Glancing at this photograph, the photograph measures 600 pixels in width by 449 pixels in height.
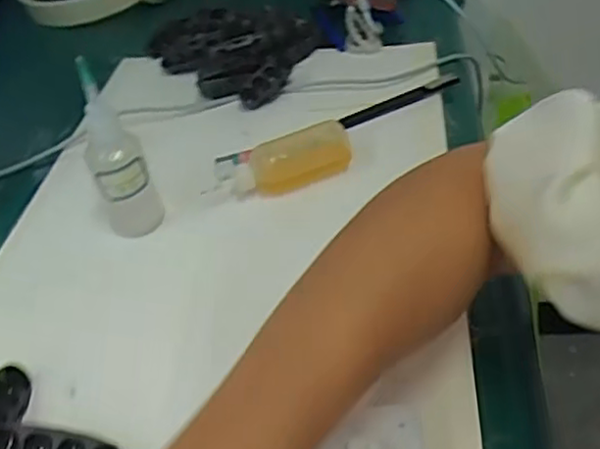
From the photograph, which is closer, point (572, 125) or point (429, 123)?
point (572, 125)

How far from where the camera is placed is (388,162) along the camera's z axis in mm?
516

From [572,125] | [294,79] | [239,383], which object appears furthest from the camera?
[294,79]

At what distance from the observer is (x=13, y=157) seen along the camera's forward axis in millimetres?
787

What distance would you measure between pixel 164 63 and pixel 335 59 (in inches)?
6.66

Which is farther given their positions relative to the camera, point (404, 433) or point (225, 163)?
point (225, 163)

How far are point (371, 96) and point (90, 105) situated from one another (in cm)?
25.8

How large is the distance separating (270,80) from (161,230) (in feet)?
0.606

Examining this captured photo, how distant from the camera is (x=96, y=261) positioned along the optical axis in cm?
46.9

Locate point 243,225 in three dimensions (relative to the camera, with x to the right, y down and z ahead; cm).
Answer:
(-4.1, 0.1, 48.6)

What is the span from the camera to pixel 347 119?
551 millimetres

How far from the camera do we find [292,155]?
48.0 centimetres

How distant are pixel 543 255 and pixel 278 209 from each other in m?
0.248

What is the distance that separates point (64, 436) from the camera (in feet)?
1.088

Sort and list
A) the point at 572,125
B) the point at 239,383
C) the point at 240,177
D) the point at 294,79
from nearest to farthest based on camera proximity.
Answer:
the point at 239,383
the point at 572,125
the point at 240,177
the point at 294,79

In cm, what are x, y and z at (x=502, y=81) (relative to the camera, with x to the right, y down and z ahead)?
(28.3, -19.9, 91.5)

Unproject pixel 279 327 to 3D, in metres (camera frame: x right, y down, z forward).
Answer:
(-0.009, 0.044, 0.288)

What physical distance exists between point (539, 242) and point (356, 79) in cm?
34.5

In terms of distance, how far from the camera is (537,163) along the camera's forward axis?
288mm

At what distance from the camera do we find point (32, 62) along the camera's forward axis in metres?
0.773

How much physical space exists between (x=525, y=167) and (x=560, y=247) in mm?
42

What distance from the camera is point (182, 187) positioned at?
52.5cm
